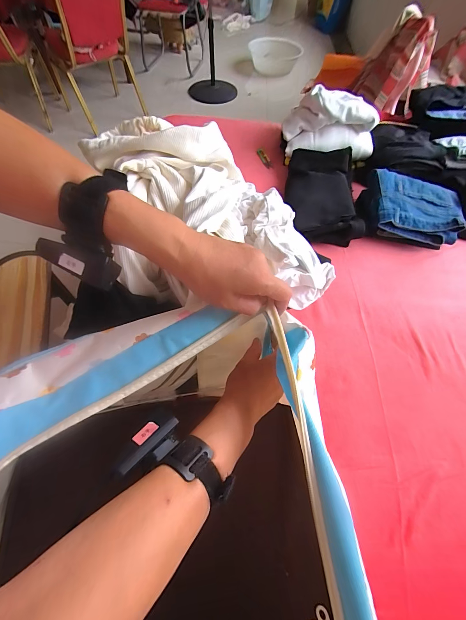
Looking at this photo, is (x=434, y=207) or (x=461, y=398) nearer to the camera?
(x=461, y=398)

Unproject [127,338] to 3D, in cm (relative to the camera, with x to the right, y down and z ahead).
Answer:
(-11.5, 3.2, 30.4)

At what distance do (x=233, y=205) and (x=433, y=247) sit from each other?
636 mm

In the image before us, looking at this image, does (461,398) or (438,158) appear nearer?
(461,398)

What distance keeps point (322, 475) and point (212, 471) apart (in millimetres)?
100

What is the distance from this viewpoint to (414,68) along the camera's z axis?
3.739 ft

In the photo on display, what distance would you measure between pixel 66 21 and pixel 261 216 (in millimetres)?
2163

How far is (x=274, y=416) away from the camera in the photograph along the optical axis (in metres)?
0.587

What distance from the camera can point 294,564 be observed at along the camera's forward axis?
0.444 meters

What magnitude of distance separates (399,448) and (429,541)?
0.137 m

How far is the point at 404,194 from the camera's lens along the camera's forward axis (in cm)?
77.4

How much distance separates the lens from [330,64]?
1.592m

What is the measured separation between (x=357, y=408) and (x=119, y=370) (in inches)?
18.96

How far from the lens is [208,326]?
0.313 metres

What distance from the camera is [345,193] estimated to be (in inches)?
30.12

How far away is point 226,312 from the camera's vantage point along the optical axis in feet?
1.028

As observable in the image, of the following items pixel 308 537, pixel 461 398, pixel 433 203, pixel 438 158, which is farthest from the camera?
pixel 438 158

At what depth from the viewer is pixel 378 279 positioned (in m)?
0.727

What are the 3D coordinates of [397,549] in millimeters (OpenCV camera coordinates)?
(266, 387, 452)

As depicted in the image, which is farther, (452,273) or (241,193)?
(452,273)

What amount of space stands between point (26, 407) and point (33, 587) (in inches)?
6.34

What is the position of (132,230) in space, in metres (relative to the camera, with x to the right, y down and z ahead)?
(-0.088, -0.071, 0.246)

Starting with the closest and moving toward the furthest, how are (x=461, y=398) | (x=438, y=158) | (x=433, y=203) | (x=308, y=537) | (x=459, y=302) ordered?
1. (x=308, y=537)
2. (x=461, y=398)
3. (x=459, y=302)
4. (x=433, y=203)
5. (x=438, y=158)
